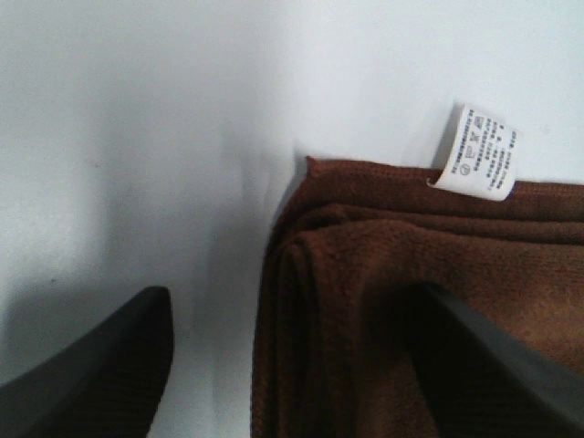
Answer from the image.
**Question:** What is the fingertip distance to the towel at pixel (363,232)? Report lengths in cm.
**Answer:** 3.0 centimeters.

